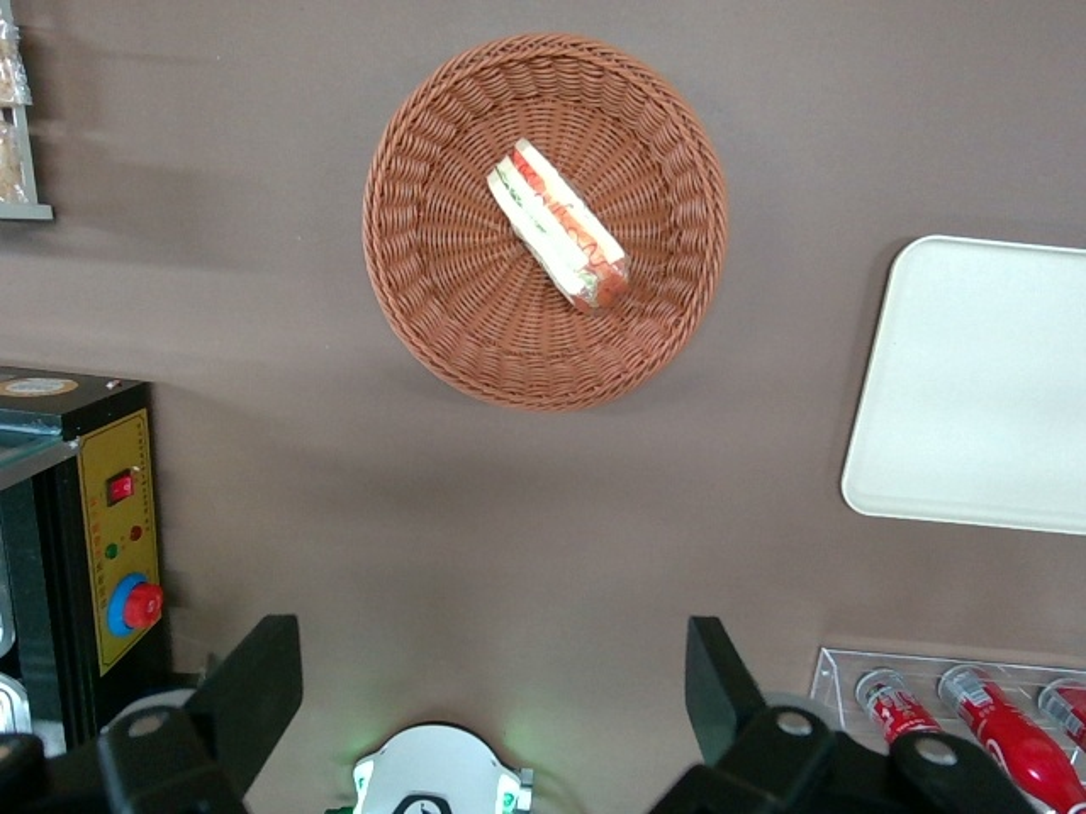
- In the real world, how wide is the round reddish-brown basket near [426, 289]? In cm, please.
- 29.2 centimeters.
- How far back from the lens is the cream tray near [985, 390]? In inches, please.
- 24.1 inches.
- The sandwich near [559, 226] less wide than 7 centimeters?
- Yep.
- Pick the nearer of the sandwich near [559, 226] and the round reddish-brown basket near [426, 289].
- The sandwich.
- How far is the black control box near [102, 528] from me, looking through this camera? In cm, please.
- 57.6 centimeters.
